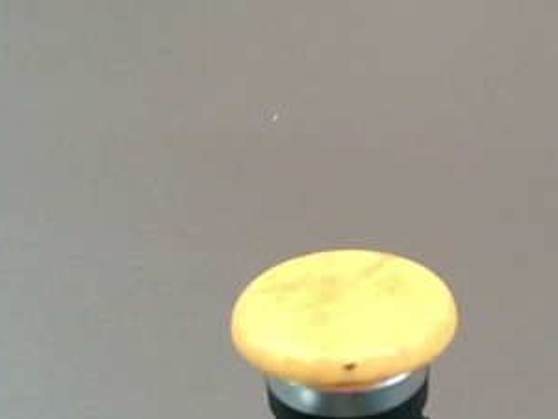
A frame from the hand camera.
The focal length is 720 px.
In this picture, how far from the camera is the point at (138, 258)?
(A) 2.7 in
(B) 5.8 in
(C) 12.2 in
(C)
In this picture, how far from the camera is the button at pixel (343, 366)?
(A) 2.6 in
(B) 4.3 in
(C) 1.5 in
(B)
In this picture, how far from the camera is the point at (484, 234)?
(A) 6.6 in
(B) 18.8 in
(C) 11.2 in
(C)
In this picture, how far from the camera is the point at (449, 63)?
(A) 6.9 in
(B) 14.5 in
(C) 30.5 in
(B)
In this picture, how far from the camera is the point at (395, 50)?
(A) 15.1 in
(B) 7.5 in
(A)
